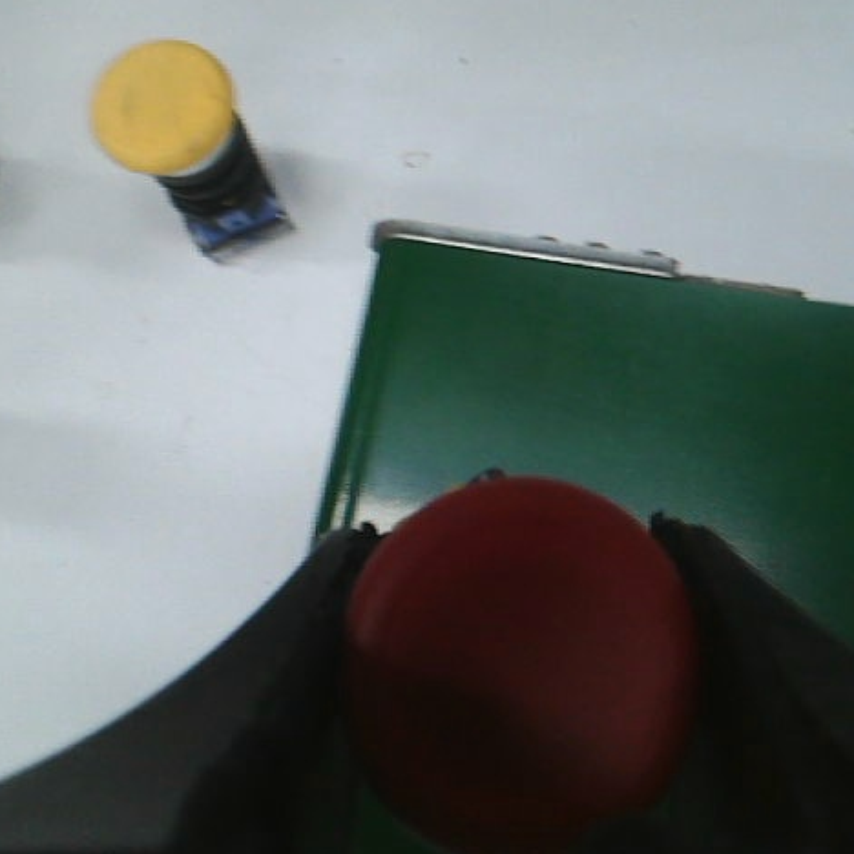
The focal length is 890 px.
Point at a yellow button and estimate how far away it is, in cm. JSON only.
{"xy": [172, 123], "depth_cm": 23.3}
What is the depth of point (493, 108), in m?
0.313
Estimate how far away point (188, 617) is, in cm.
27.9
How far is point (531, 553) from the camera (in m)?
0.098
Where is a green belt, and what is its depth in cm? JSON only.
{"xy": [747, 460], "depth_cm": 22.0}
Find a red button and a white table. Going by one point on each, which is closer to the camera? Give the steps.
Red button: at (519, 663), depth ≈ 9.4 cm
White table: at (110, 499), depth ≈ 28.6 cm
Depths: 9.4 < 28.6
Answer: red button
